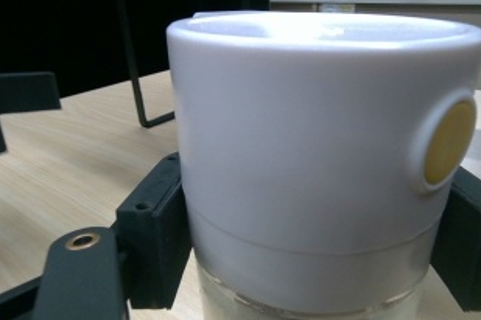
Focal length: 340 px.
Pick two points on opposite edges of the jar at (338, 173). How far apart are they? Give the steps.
Physical size ≈ 5.6 cm
Edges: (181, 173), (455, 173)
Apparent size = 455 − 181 = 274 px
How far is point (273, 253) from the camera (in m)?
0.065
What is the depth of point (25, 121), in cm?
53.4
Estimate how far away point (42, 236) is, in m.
0.285
